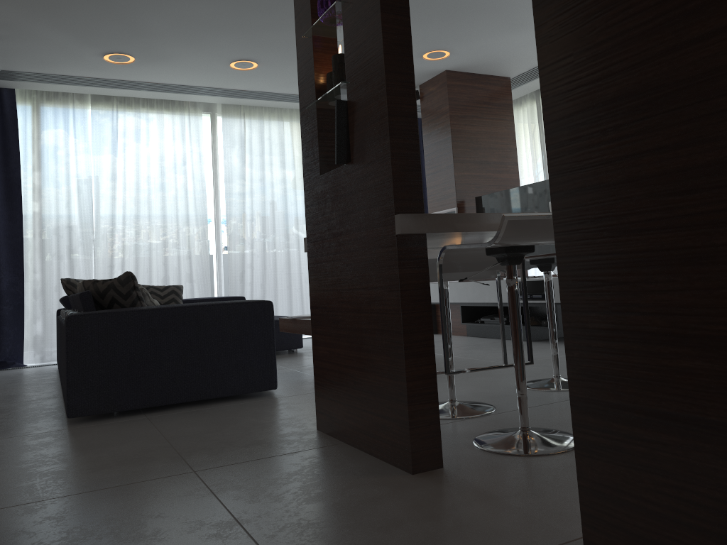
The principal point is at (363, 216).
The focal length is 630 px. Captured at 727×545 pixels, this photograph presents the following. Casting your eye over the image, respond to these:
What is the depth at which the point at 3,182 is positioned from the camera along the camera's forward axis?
5754mm

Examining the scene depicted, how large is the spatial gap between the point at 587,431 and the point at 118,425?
7.35 ft

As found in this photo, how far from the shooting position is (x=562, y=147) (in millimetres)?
1279

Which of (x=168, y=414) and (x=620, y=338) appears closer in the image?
(x=620, y=338)

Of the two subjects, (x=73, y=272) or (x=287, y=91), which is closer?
(x=73, y=272)

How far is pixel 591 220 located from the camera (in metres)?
1.21

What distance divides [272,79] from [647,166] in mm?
5256

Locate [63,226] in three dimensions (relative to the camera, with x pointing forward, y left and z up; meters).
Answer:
(6.00, 2.87, -0.10)

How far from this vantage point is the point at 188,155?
660 cm

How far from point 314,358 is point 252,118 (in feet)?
16.0

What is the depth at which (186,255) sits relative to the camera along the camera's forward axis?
6.45 m

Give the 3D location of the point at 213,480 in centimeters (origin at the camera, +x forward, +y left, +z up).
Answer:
(189, 45, -79)

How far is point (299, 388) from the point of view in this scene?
3.47 m

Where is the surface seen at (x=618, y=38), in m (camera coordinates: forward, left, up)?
(1.15, -0.47, 0.33)

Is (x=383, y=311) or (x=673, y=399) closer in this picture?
(x=673, y=399)

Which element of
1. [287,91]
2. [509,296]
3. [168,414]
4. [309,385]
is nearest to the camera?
[509,296]

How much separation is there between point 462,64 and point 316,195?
392cm

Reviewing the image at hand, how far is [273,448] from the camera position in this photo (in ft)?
7.25

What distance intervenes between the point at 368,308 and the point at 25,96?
17.3 ft

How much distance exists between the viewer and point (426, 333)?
1.90 m

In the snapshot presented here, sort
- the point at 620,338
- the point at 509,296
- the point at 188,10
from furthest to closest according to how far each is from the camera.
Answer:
1. the point at 188,10
2. the point at 509,296
3. the point at 620,338

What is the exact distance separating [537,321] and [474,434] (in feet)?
9.70

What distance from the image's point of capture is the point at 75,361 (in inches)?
114
